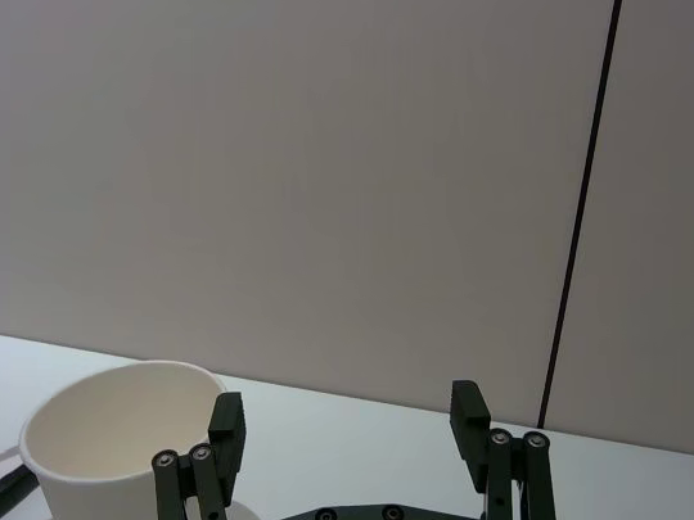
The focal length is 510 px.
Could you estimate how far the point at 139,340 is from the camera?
0.472 metres

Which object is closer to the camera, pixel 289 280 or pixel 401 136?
pixel 401 136

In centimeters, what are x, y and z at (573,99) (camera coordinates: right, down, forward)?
(14.2, -10.0, 31.6)

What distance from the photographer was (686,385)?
0.362m

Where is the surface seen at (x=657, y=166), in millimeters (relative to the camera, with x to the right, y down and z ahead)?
(194, -59, 318)

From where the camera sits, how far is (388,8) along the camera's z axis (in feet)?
1.060

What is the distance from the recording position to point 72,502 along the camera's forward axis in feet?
0.683

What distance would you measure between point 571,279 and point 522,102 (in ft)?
0.418

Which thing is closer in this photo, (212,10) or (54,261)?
(212,10)

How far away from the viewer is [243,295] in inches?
16.78

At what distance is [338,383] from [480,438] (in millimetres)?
297

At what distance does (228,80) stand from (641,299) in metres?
0.330

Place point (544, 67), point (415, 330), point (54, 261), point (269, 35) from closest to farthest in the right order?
1. point (544, 67)
2. point (269, 35)
3. point (415, 330)
4. point (54, 261)

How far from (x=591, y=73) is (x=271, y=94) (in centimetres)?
21.0

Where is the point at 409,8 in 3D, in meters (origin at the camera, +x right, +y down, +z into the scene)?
(0.040, -0.161, 0.320)

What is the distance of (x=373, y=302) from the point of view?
1.309 feet

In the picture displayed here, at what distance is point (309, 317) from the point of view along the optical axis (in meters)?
0.418

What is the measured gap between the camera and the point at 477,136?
0.338m

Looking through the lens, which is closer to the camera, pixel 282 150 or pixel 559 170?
pixel 559 170

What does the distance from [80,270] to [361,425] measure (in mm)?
291

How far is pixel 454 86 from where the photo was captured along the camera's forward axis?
330mm

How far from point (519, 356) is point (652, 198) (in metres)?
0.143

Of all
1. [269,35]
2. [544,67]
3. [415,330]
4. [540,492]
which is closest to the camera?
[540,492]
